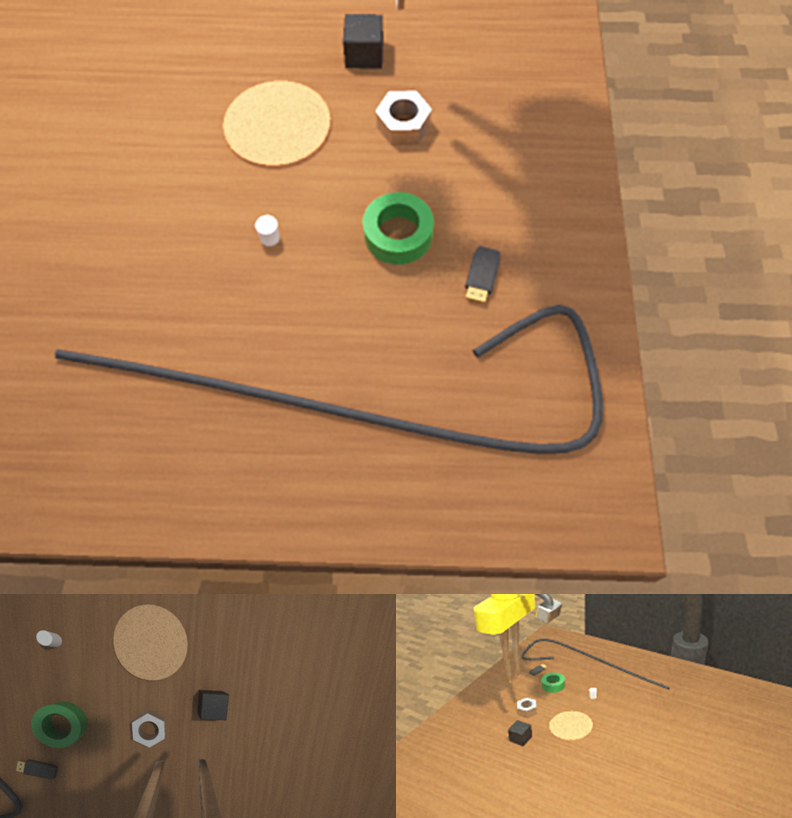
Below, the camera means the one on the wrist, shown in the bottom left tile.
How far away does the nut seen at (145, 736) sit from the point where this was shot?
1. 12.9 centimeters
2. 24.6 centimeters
2. 24.6 centimeters

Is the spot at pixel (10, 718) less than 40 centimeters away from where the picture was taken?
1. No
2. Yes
2. Yes

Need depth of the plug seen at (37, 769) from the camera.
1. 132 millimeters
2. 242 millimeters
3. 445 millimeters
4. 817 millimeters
2. 242 millimeters

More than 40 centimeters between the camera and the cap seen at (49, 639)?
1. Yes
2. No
2. No

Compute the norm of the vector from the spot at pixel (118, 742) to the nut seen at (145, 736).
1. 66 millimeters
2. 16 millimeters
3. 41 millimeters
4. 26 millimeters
3. 41 millimeters

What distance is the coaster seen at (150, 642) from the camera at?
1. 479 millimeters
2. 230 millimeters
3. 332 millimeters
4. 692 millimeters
2. 230 millimeters

